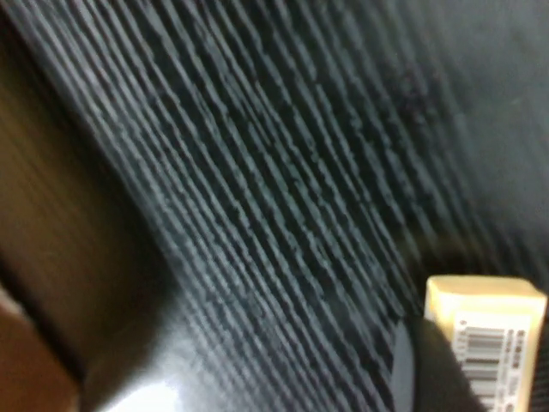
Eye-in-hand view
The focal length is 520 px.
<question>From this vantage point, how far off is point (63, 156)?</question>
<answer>5.4 inches</answer>
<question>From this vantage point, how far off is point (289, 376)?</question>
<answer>5.8 inches</answer>
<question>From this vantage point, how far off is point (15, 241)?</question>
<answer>5.6 inches</answer>
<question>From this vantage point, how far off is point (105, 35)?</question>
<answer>5.1 inches</answer>
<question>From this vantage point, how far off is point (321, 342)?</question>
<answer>5.7 inches</answer>
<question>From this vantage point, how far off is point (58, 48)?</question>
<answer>5.2 inches</answer>
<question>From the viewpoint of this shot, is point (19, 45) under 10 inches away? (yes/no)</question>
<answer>yes</answer>
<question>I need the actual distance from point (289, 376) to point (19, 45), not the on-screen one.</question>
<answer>4.4 inches</answer>
